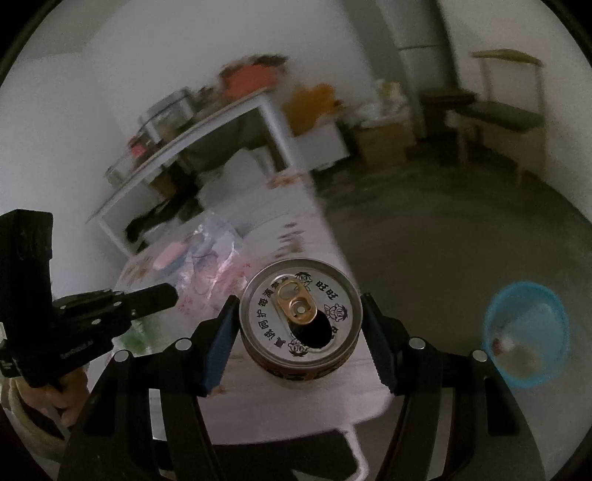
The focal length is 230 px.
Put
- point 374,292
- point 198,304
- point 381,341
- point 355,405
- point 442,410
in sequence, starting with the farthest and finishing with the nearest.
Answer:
point 374,292 > point 442,410 > point 198,304 > point 355,405 > point 381,341

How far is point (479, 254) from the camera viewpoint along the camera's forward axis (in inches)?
25.69

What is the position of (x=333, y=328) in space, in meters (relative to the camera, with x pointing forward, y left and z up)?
(0.089, -0.014, -0.034)

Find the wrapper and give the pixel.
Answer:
(211, 266)

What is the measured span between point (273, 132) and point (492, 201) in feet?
3.366

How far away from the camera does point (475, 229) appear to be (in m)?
0.731

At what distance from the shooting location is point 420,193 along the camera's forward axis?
1.025 m

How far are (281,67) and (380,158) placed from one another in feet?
3.325

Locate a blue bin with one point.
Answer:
(525, 333)

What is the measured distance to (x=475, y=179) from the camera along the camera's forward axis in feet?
3.024

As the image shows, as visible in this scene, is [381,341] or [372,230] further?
[372,230]

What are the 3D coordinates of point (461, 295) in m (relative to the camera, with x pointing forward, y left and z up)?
(0.595, -0.528, -0.164)

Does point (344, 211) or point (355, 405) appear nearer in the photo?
point (355, 405)

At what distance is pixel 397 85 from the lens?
3.819ft

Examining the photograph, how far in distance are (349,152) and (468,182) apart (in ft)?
2.894

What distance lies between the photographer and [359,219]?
1068 mm

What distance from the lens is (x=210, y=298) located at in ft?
1.021

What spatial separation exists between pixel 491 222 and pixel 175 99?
1415 mm

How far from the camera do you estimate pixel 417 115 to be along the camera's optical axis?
1.247 m
